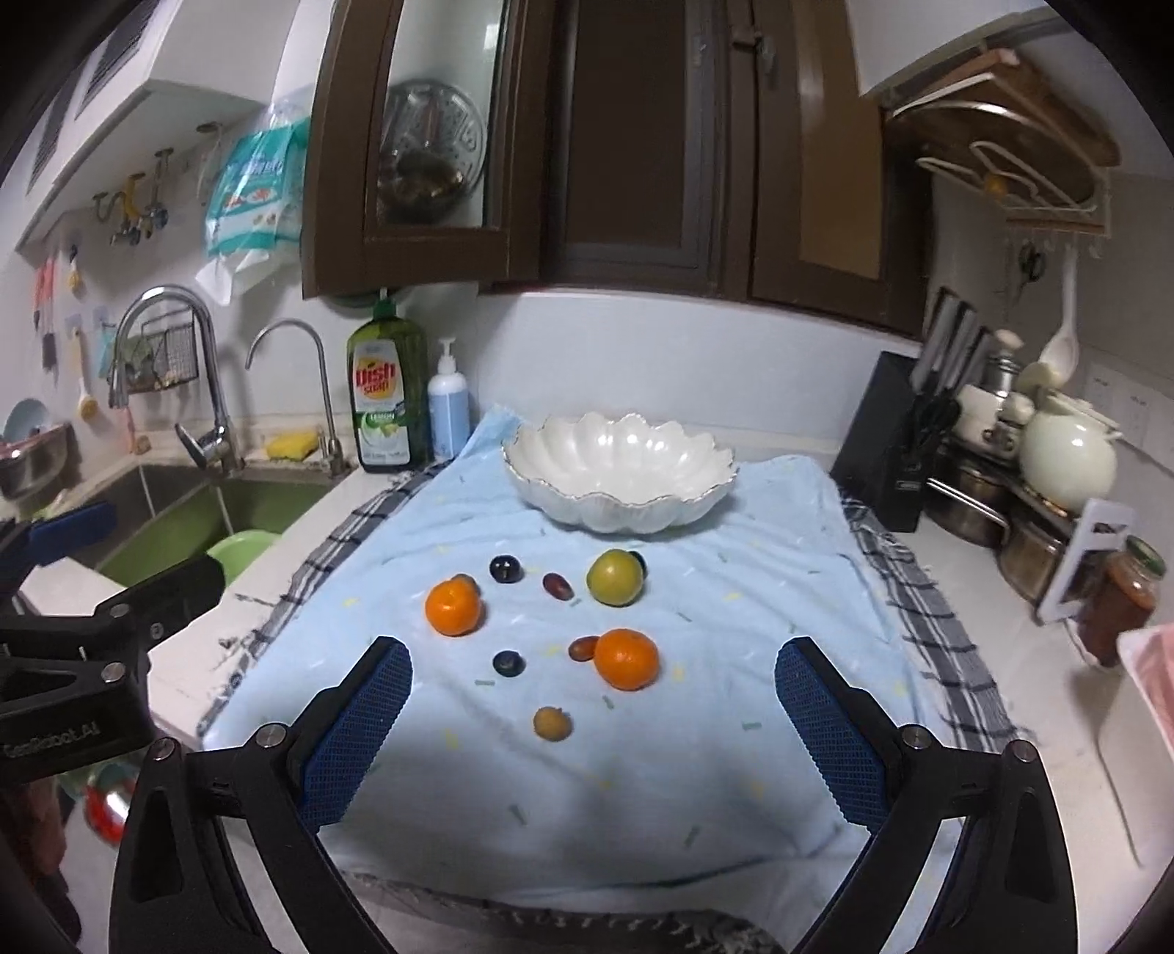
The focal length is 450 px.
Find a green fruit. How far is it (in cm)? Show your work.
Location: (614, 577)
Edges: (588, 572), (645, 583)
Apparent size = √((645 − 588)² + (583 − 572)²) = 58 px
Actual size ≈ 5.0 cm
Depth = focal length × actual size ÷ apparent size = 450 × 5.0 ÷ 58 = 38.8 cm
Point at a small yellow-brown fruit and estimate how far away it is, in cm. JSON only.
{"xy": [551, 722], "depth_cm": 26.1}
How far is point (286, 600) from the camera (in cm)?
35.0
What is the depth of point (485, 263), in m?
0.525
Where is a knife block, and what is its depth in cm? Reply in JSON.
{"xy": [899, 439], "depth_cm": 48.1}
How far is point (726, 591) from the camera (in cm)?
40.6
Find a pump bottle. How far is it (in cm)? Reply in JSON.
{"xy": [450, 400], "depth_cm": 60.4}
